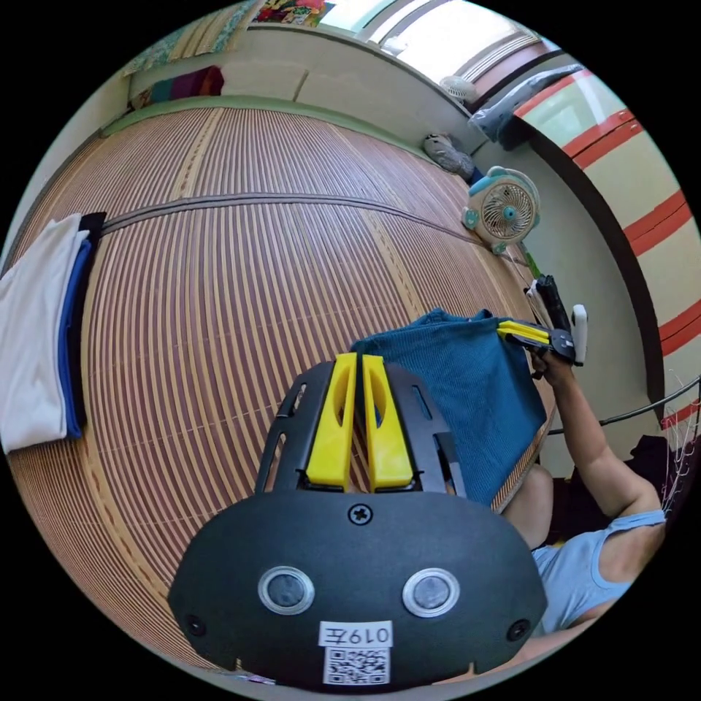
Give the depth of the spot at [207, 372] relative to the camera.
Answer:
It's roughly 17.5 cm from the lens.
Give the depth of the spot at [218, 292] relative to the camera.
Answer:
It's roughly 19.9 cm from the lens.
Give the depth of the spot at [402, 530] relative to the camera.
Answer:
It's roughly 4.3 cm from the lens.
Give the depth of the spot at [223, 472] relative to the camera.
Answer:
It's roughly 15.6 cm from the lens.
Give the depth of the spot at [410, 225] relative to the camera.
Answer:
It's roughly 42.0 cm from the lens.
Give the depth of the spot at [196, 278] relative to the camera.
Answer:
It's roughly 19.0 cm from the lens.
